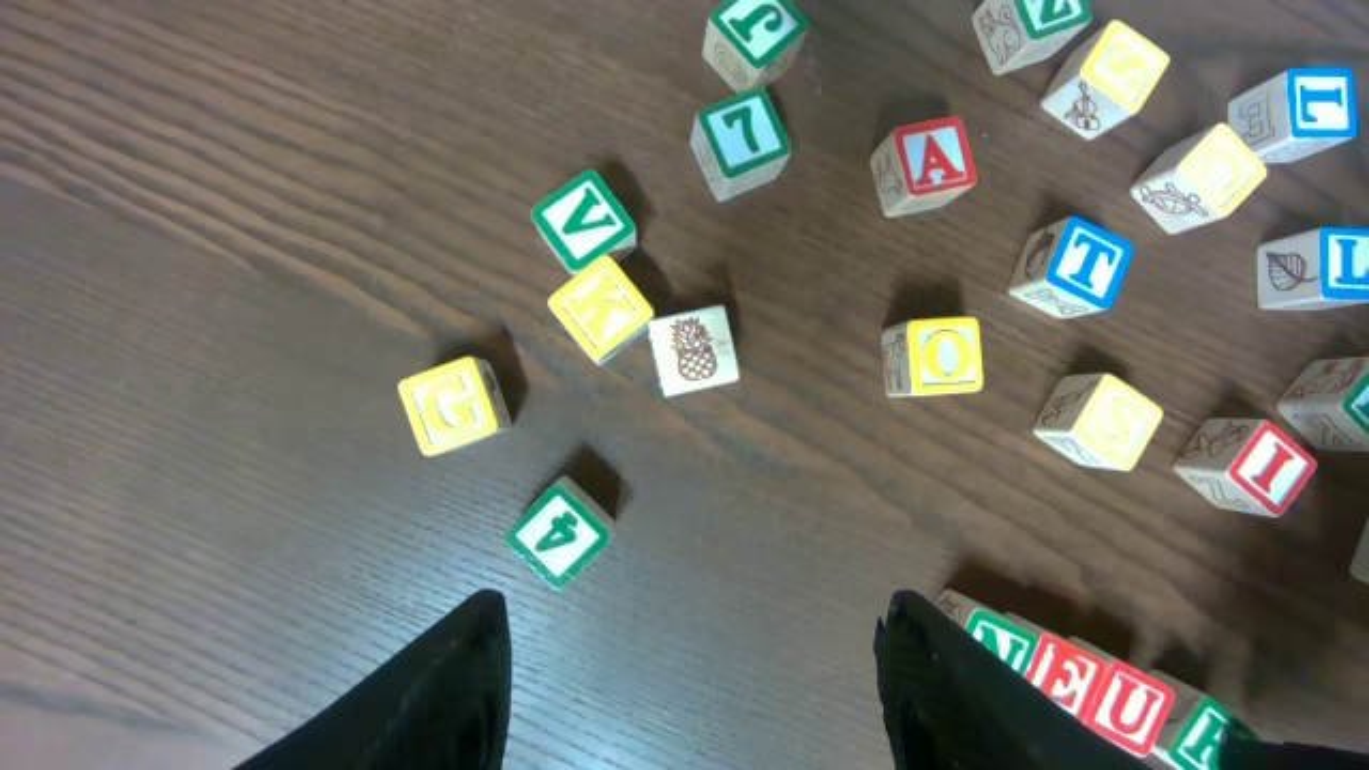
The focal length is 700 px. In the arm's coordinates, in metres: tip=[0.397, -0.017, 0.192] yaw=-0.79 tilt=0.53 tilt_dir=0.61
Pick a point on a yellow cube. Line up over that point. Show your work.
Yellow cube: at (602, 309)
Going straight down, the gripper lands at: (640, 495)
Gap right in the image ≈ -0.016 m
Gap up in the image ≈ 0.073 m
Image right, in the arm's axes = (cos(yaw), sin(yaw)) = (cos(-0.79), sin(-0.79)) = (0.704, -0.710)
Image up, in the arm's axes = (-sin(yaw), cos(yaw)) = (0.710, 0.704)
Move = gap right · image right + gap up · image up = -0.016 · (0.704, -0.710) + 0.073 · (0.710, 0.704) = (0.041, 0.063) m
New position = tip + move = (0.397, -0.017) + (0.041, 0.063) = (0.438, 0.046) m
Distance to move = √(0.041² + 0.063²) = 0.075 m
Already lined up (within 0.02 m)? 0.075 ≥ 0.02, so no
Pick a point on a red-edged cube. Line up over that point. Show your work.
Red-edged cube: at (925, 159)
Going straight down, the gripper lands at: (640, 495)
Gap right in the image ≈ 0.111 m
Gap up in the image ≈ 0.136 m
Image right, in the arm's axes = (cos(yaw), sin(yaw)) = (cos(-0.79), sin(-0.79)) = (0.704, -0.710)
Image up, in the arm's axes = (-sin(yaw), cos(yaw)) = (0.710, 0.704)
Move = gap right · image right + gap up · image up = 0.111 · (0.704, -0.710) + 0.136 · (0.710, 0.704) = (0.175, 0.017) m
New position = tip + move = (0.397, -0.017) + (0.175, 0.017) = (0.572, 0.000) m
Distance to move = √(0.175² + 0.017²) = 0.176 m
Already lined up (within 0.02 m)? 0.176 ≥ 0.02, so no
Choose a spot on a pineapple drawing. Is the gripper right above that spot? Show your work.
Pineapple drawing: at (696, 360)
Going straight down, the gripper lands at: (640, 495)
Gap right in the image ≈ 0.020 m
Gap up in the image ≈ 0.054 m
Image right, in the arm's axes = (cos(yaw), sin(yaw)) = (cos(-0.79), sin(-0.79)) = (0.704, -0.710)
Image up, in the arm's axes = (-sin(yaw), cos(yaw)) = (0.710, 0.704)
Move = gap right · image right + gap up · image up = 0.020 · (0.704, -0.710) + 0.054 · (0.710, 0.704) = (0.052, 0.024) m
New position = tip + move = (0.397, -0.017) + (0.052, 0.024) = (0.449, 0.007) m
Distance to move = √(0.052² + 0.024²) = 0.057 m
Lined up (within 0.02 m)? 0.057 ≥ 0.02, so no
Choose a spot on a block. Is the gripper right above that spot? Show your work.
Block: at (1209, 172)
Going straight down, the gripper lands at: (640, 495)
Gap right in the image ≈ 0.233 m
Gap up in the image ≈ 0.135 m
Image right, in the arm's axes = (cos(yaw), sin(yaw)) = (cos(-0.79), sin(-0.79)) = (0.704, -0.710)
Image up, in the arm's axes = (-sin(yaw), cos(yaw)) = (0.710, 0.704)
Move = gap right · image right + gap up · image up = 0.233 · (0.704, -0.710) + 0.135 · (0.710, 0.704) = (0.260, -0.070) m
New position = tip + move = (0.397, -0.017) + (0.260, -0.070) = (0.657, -0.087) m
Distance to move = √(0.260² + (-0.070)²) = 0.269 m
Lined up (within 0.02 m)? 0.269 ≥ 0.02, so no
